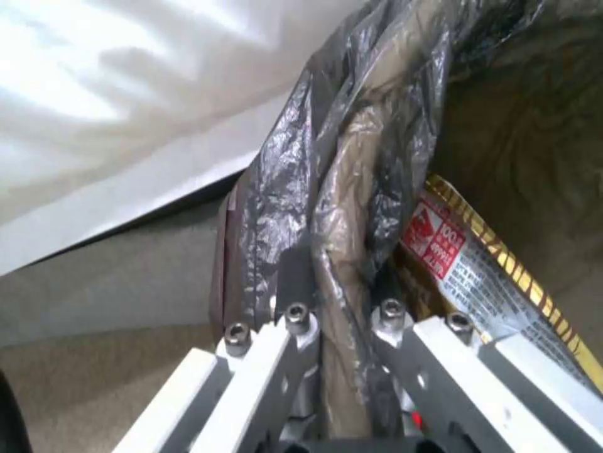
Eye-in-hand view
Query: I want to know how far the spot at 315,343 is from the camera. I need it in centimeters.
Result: About 9.9 centimeters.
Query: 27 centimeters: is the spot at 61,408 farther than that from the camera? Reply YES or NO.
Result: YES.
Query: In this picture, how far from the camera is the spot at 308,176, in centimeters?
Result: About 13.9 centimeters.
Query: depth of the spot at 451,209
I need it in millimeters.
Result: About 175 millimeters.
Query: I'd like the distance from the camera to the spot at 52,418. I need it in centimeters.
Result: About 42.6 centimeters.
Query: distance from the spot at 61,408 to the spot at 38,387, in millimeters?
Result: About 49 millimeters.
